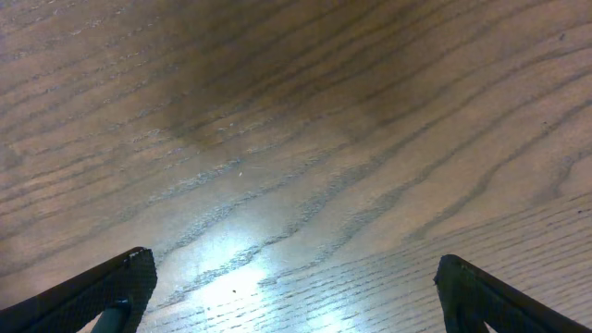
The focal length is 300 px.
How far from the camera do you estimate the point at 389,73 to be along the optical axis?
0.14 m

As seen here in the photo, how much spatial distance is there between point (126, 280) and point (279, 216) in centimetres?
7.9

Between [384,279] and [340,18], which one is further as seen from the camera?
[384,279]

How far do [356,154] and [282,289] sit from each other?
0.264 feet

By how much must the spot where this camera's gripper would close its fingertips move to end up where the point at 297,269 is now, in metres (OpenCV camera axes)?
(0.002, 0.019, 0.060)

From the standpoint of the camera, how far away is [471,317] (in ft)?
0.27

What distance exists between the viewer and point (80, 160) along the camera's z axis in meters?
0.14

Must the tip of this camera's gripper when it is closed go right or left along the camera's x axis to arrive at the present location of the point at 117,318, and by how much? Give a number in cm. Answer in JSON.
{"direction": "left", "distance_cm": 4.7}

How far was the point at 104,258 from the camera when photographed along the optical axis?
0.15 metres

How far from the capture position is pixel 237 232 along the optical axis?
15.1 centimetres

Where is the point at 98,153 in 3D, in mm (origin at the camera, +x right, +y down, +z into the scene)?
(-93, -6, 143)

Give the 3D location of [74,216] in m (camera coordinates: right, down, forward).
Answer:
(-0.109, 0.026, 0.148)

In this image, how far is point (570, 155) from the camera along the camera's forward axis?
5.71 inches

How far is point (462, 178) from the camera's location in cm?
14.7

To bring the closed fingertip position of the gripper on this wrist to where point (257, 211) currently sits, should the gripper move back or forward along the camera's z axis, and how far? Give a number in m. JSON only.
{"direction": "forward", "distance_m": 0.054}

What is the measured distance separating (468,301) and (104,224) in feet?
0.52

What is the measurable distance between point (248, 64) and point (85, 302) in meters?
0.11

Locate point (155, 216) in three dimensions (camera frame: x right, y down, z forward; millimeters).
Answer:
(-68, 26, 149)

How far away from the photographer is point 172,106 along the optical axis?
13.9cm

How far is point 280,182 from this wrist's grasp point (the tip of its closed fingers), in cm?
5.8

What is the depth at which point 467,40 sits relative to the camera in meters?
0.14

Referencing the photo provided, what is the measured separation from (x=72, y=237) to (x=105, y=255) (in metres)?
0.02

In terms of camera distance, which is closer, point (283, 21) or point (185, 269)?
point (283, 21)

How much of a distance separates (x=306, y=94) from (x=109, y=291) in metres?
0.10
